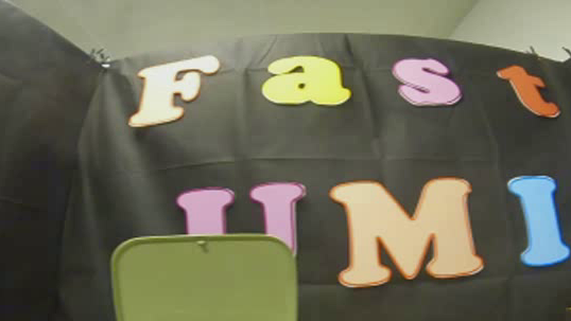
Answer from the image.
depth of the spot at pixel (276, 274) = 13.2 inches.
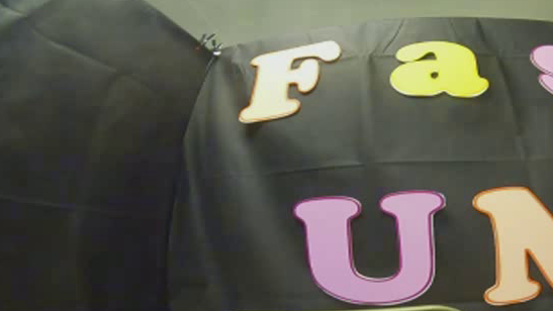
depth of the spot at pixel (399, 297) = 21.7 inches.
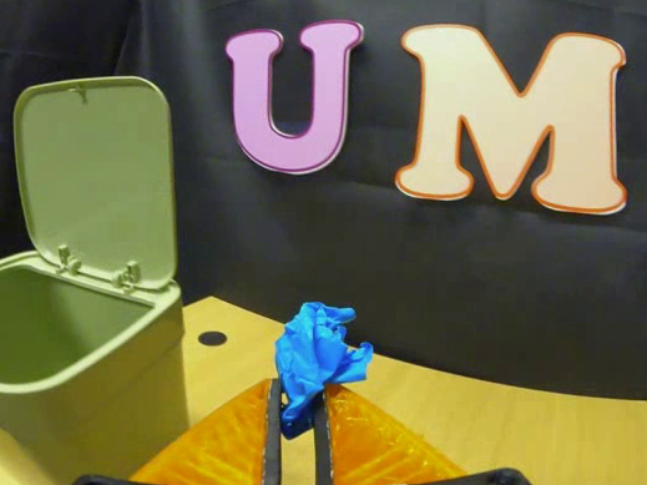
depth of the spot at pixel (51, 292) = 12.6 inches.
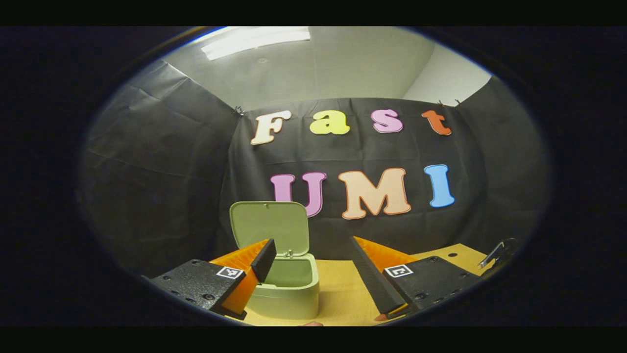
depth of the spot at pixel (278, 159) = 35.5 inches.
